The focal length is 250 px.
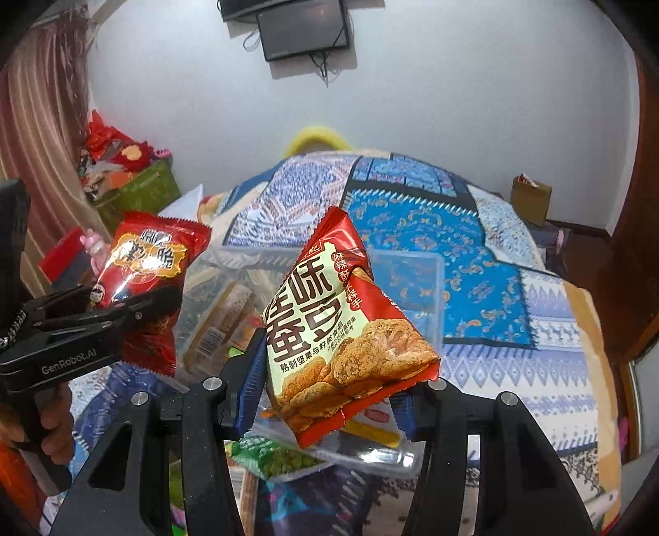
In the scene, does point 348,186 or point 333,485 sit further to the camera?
point 348,186

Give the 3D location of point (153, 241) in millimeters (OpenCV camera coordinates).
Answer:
(-119, -23, 151)

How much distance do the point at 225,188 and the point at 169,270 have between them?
4.942ft

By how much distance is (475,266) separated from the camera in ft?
0.856

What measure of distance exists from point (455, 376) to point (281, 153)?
1337 mm

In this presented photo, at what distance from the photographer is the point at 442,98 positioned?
0.875 m

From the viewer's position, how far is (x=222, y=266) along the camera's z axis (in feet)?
1.213

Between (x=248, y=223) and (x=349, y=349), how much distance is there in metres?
0.363

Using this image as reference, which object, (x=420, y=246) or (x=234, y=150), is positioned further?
(x=234, y=150)

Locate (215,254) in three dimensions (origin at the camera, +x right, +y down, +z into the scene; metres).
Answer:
(-0.169, -0.031, 0.379)

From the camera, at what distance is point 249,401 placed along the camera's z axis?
7.6cm

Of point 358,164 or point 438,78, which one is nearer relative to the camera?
point 358,164

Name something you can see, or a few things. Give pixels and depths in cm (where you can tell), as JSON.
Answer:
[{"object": "striped curtain", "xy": [40, 136]}, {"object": "clear bin", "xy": [412, 285]}, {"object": "small cardboard box", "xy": [531, 198], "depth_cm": 81.0}]

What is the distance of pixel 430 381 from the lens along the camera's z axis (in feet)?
0.250

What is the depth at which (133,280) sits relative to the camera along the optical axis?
0.136m

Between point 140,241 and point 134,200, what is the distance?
4.620ft

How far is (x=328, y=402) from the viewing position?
80 millimetres

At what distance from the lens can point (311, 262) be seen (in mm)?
114
